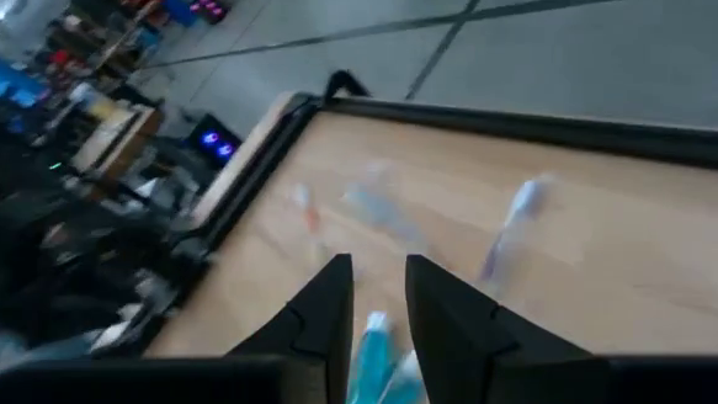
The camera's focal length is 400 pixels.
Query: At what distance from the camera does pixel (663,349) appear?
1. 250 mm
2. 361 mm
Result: 1
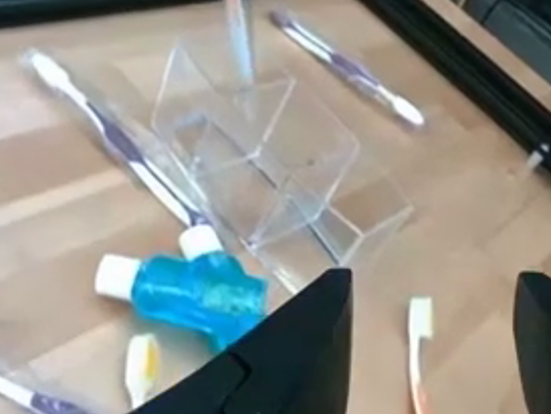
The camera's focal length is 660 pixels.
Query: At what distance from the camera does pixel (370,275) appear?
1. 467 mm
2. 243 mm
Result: 1
